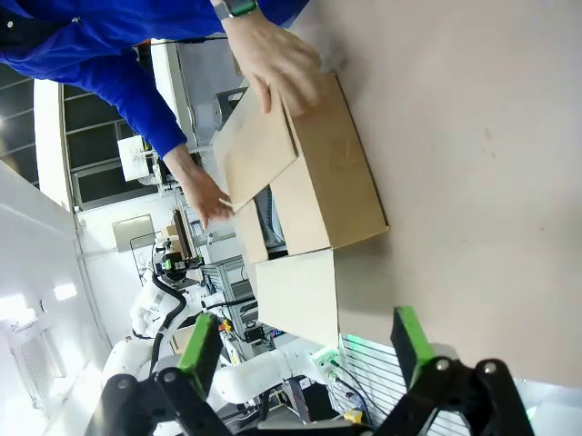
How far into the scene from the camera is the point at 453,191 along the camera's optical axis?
34.1cm

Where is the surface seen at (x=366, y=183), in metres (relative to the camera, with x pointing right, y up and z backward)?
(0.103, 0.059, -0.447)

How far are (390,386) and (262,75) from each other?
785mm

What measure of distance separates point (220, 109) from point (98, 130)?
13.026 feet

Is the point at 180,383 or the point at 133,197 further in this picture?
the point at 133,197

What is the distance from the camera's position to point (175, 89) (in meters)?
1.71

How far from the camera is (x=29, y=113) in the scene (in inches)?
158.85

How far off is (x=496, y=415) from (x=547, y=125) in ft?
0.88

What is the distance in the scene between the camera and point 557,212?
0.23 metres

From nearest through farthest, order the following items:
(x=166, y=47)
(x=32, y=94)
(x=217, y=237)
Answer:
(x=166, y=47) < (x=217, y=237) < (x=32, y=94)

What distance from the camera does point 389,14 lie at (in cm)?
33.5

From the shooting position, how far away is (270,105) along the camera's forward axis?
439 mm

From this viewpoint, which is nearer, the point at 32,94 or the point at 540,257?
the point at 540,257

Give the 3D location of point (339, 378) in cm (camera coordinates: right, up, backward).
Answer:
(14.5, -46.5, -92.2)

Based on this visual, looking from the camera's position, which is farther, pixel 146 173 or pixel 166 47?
pixel 146 173

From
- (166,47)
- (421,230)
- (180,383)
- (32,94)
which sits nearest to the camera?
(180,383)

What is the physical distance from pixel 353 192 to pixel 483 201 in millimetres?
175

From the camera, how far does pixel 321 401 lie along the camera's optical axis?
2033mm

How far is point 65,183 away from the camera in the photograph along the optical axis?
4443 mm

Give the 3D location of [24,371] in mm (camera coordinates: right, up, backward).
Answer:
(-2230, -1219, -1885)

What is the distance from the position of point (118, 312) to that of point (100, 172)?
8.237 feet

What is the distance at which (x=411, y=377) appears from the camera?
0.343ft

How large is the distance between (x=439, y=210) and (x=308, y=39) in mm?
353
